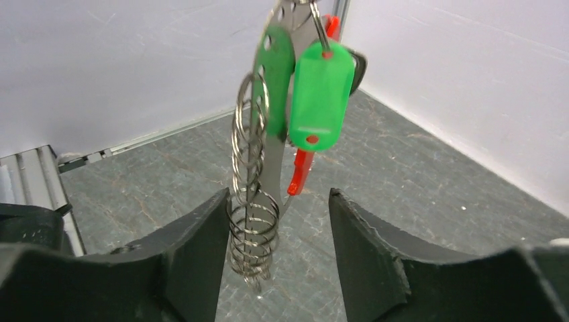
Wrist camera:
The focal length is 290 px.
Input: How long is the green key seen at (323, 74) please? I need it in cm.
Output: 3.9 cm.
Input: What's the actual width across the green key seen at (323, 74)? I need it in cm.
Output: 2.0 cm.
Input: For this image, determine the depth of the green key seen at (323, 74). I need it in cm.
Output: 10.0 cm.
